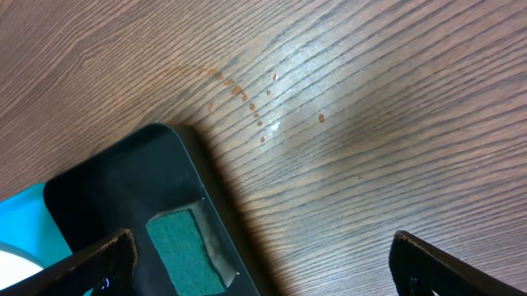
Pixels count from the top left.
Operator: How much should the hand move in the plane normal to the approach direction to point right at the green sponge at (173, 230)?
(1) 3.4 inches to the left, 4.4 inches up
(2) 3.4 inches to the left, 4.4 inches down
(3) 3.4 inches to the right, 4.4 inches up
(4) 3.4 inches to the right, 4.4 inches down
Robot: (2) 3.4 inches to the left, 4.4 inches down
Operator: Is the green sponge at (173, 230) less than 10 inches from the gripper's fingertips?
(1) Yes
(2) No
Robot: (1) Yes
